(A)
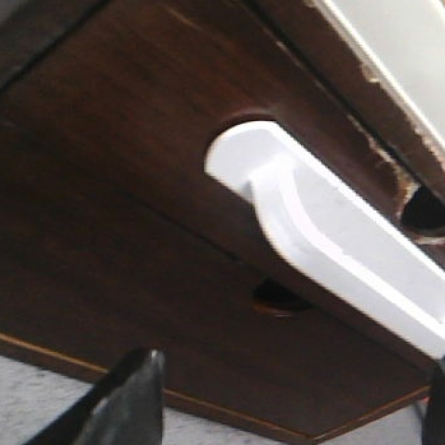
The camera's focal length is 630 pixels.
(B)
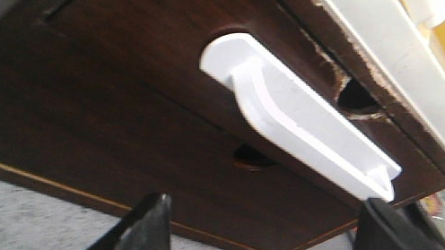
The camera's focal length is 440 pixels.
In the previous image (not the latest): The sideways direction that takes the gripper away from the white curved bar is left.
